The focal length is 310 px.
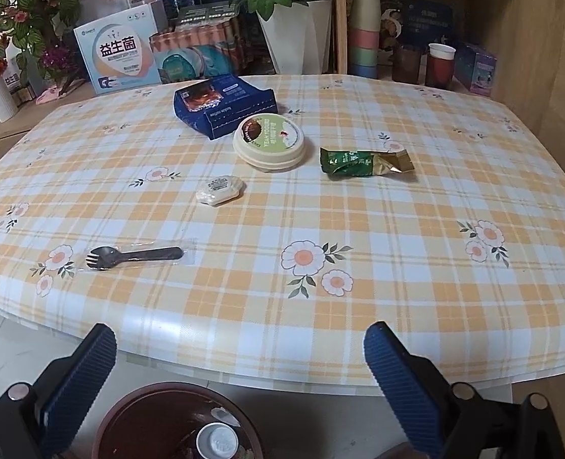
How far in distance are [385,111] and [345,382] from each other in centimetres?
43.1

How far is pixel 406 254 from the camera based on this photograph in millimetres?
277

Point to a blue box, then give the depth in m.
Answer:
(223, 105), 0.414 m

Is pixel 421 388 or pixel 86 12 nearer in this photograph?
pixel 421 388

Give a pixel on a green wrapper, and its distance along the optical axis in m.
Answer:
(362,163), 0.340 m

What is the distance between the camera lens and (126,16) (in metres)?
0.595

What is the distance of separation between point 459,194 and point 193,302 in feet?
1.051

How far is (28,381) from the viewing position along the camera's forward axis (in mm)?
596

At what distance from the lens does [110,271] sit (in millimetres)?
272

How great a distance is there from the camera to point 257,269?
271mm

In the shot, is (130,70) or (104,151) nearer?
(104,151)

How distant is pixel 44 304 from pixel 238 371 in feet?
0.722

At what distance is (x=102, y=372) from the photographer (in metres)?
0.087

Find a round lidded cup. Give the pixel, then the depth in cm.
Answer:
(269, 140), 35.9 cm

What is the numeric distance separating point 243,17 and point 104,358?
80.0 cm

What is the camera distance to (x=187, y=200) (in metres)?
0.339

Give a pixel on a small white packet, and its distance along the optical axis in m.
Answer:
(219, 190), 0.328 m

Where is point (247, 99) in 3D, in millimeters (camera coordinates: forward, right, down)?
(428, -48, -190)

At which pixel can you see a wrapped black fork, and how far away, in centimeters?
[135,256], 28.2 centimeters

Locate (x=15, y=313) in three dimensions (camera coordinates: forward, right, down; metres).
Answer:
(0.252, -0.305, 0.096)

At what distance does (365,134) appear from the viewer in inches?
16.81

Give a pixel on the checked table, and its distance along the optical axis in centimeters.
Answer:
(393, 245), 28.5 centimeters

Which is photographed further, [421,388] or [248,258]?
[248,258]
